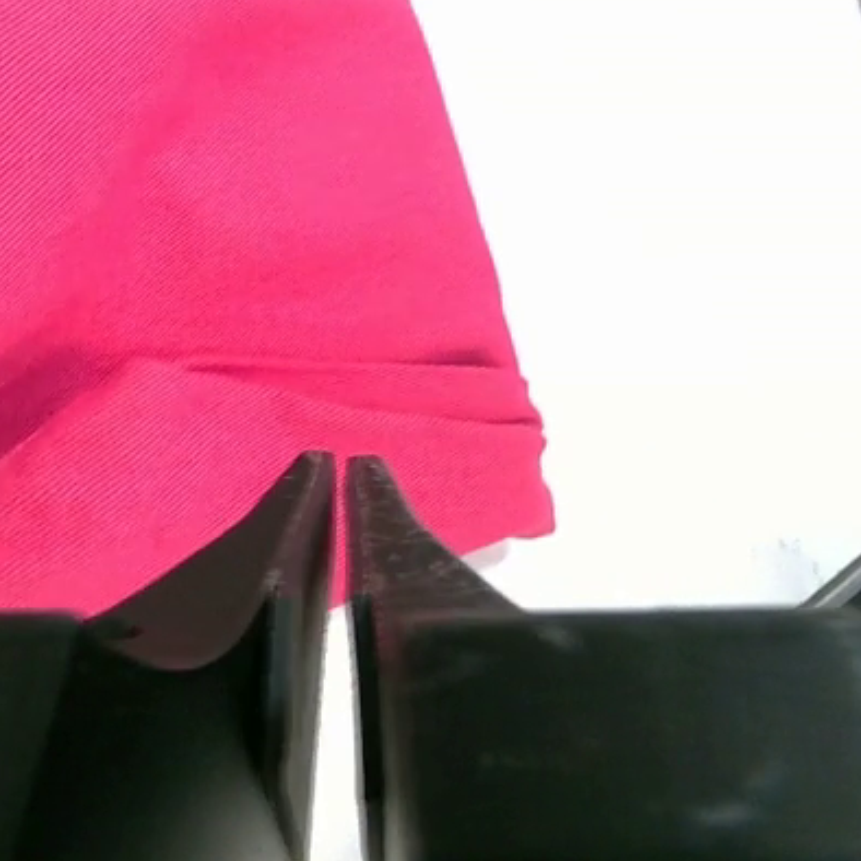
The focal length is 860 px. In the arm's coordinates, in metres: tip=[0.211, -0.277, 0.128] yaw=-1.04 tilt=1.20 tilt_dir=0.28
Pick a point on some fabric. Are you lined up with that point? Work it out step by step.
Fabric: at (68, 210)
Going straight down, the gripper lands at: (189, 501)
Offset right in the picture ≈ -0.032 m
Offset up in the picture ≈ 0.072 m
Picture right, in the arm's axes = (cos(yaw), sin(yaw)) = (cos(-1.04), sin(-1.04)) = (0.506, -0.862)
Picture up, in the arm's axes = (-sin(yaw), cos(yaw)) = (0.862, 0.506)
Move = offset right * picture right + offset up * picture up = -0.032 * (0.506, -0.862) + 0.072 * (0.862, 0.506) = (0.046, 0.064) m
Target = tip + move = (0.211, -0.277) + (0.046, 0.064) = (0.257, -0.213) m
Distance to move = sqrt(0.046^2 + 0.064^2) = 0.079 m
Lined up (within 0.02 m)? 0.079 >= 0.02, so no
